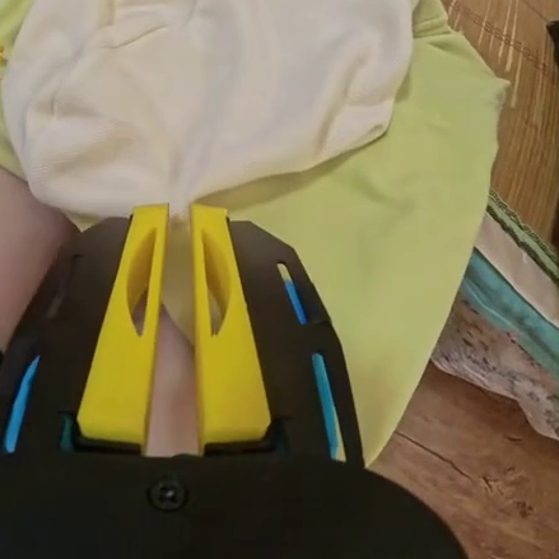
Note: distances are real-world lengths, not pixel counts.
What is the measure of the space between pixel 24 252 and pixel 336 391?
0.934 feet

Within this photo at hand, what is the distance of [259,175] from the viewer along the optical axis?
0.204 metres

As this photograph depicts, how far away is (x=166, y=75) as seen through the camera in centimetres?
22.6

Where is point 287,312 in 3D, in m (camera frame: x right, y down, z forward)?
(0.002, 0.008, 0.087)

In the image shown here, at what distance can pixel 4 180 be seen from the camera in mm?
230

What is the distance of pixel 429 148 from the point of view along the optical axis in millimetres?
244

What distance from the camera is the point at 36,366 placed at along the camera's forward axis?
61 millimetres

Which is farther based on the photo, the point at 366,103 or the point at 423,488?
the point at 423,488

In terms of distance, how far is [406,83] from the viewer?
0.835ft

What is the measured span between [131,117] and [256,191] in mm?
100

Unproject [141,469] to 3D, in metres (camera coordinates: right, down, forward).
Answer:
(-0.019, 0.031, 0.050)

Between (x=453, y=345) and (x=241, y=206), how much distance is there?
15.85 inches

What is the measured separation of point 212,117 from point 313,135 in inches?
2.64

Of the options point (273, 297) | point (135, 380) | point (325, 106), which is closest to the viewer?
point (135, 380)

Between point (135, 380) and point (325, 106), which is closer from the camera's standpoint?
point (135, 380)

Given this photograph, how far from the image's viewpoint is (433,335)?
0.719 ft

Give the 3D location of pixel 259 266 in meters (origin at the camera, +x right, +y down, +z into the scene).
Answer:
(-0.005, -0.003, 0.096)

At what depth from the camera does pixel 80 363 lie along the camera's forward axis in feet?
0.212

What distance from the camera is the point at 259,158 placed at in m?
0.198

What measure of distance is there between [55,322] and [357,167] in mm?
214

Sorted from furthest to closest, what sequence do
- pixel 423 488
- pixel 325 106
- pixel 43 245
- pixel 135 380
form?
pixel 423 488
pixel 43 245
pixel 325 106
pixel 135 380

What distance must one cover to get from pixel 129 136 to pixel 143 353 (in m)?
0.189

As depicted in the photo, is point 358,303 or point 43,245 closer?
point 358,303
